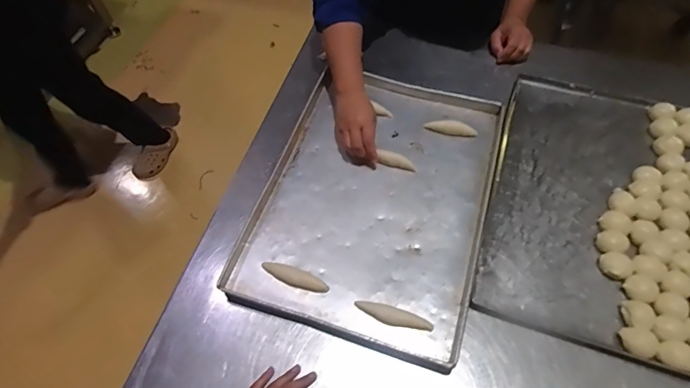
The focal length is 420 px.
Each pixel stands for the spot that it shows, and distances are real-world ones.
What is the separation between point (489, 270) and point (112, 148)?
178.5cm

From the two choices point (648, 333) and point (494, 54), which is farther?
point (494, 54)

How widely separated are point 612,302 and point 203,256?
660mm

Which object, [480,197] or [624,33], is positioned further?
[624,33]

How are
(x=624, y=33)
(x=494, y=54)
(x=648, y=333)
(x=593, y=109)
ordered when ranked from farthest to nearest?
(x=624, y=33) > (x=494, y=54) > (x=593, y=109) > (x=648, y=333)

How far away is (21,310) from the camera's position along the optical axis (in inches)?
64.40

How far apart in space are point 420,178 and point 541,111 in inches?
11.76

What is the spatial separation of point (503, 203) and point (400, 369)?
1.112ft

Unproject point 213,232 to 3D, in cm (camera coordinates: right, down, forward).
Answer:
(-23.1, 6.8, 74.5)

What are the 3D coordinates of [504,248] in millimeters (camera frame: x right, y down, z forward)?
(268, 92, 716)

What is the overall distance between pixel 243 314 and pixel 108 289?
1.395 m

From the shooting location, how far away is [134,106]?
197.2 cm

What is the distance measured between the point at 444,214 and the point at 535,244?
15.7cm

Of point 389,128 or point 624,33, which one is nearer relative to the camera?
point 389,128

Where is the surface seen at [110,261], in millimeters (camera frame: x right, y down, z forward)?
(-996, 288, 1799)

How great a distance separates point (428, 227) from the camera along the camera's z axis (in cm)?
74.3

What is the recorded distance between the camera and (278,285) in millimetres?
689

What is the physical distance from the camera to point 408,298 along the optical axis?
2.225 ft

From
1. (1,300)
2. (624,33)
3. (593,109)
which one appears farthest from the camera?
(1,300)

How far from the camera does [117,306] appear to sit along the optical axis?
1.774 metres

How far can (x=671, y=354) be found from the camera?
60.7 centimetres

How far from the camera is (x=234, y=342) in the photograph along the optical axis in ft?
2.122

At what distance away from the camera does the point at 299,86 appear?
912 millimetres
